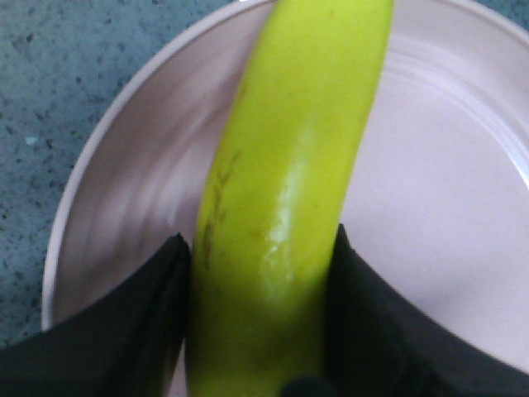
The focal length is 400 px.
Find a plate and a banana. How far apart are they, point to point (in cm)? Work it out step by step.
Plate: pixel (436, 215), depth ≈ 15.0 cm
Banana: pixel (278, 181), depth ≈ 10.2 cm
Difference in the image plane ≈ 6.1 cm
Depth difference = 15.0 - 10.2 = 4.8 cm
Straight-line distance = √(difference in the image plane² + depth difference²) = √(6.1² + 4.8²) = 7.8 cm
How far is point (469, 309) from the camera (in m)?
0.148
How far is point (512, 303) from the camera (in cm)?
15.0
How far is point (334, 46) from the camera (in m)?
0.109
